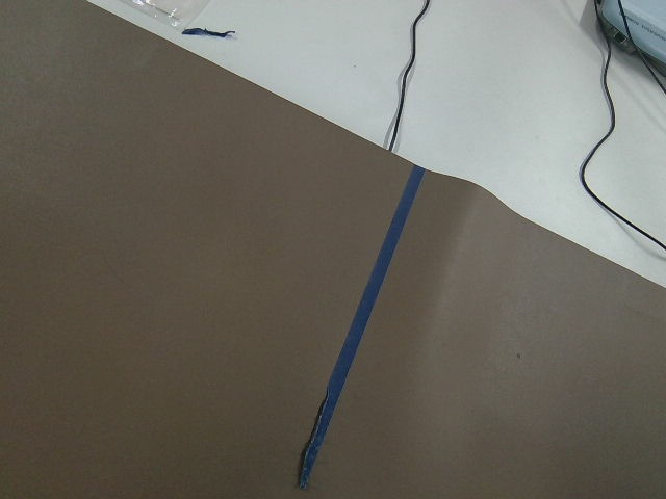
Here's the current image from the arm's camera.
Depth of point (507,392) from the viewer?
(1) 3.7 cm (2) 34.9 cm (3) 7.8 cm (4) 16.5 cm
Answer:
2
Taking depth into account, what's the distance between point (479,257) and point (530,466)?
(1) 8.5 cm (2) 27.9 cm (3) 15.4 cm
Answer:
3
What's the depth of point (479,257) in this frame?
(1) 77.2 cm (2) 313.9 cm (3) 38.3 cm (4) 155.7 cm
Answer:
3
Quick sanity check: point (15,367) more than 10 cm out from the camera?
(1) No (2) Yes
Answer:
2
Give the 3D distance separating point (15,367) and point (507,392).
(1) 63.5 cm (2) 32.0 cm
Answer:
2
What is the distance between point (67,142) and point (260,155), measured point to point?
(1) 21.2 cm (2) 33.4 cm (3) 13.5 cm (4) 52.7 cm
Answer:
3
